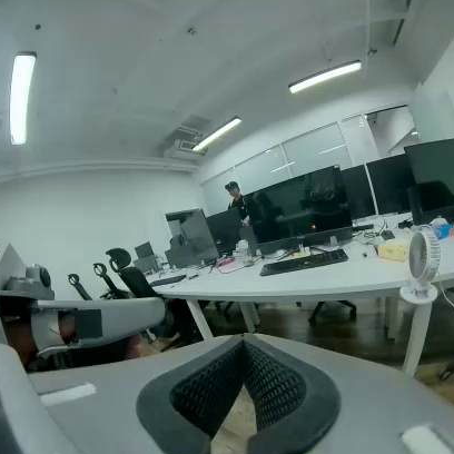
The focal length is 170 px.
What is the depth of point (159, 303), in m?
0.14
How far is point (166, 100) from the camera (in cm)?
218.3
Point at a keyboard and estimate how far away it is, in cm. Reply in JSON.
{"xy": [304, 260], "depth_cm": 86.3}
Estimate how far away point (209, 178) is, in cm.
413.1
